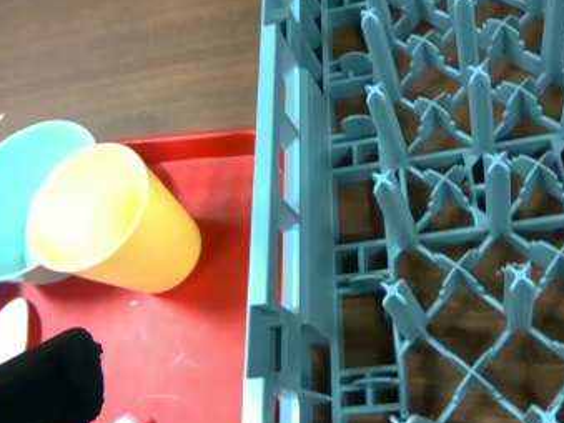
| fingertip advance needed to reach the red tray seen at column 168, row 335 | 19.1 cm |
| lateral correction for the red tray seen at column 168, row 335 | Left |
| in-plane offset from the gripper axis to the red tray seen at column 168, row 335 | 11.9 cm to the left, 17.3 cm down |
